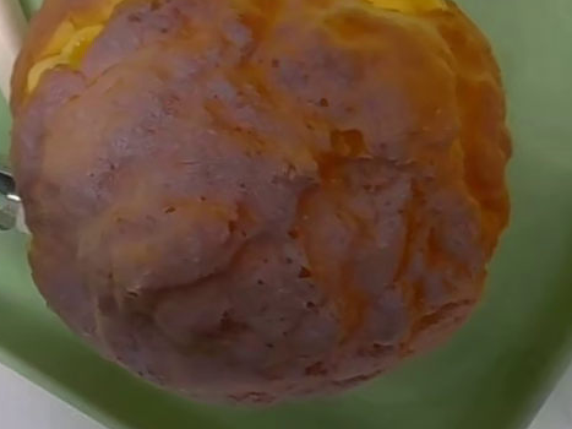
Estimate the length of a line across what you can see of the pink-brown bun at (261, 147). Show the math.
Real size ≈ 6.8 cm
Opposite edges: (11, 167), (508, 128)
Size in the image = sqrt((508 - 11)^2 + (167 - 128)^2) = 499 px
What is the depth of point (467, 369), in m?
0.15
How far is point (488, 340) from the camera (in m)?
0.14
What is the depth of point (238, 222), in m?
0.09
